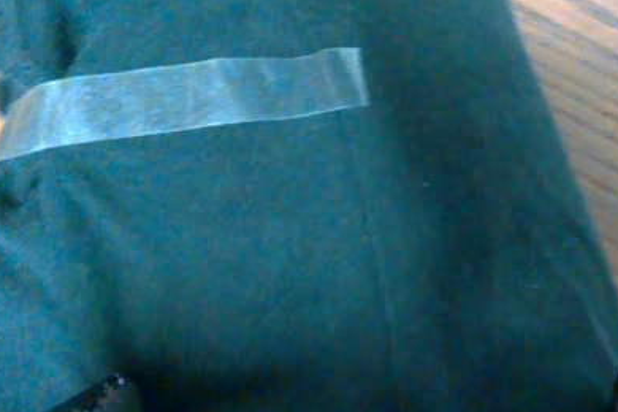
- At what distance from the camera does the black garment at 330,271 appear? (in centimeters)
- 11.0 centimeters from the camera.
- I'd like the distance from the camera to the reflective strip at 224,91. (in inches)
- About 4.7 inches from the camera.
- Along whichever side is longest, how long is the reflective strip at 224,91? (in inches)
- I'd say 3.4 inches.
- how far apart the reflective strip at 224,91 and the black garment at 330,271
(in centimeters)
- About 4.9 centimeters, straight-line.
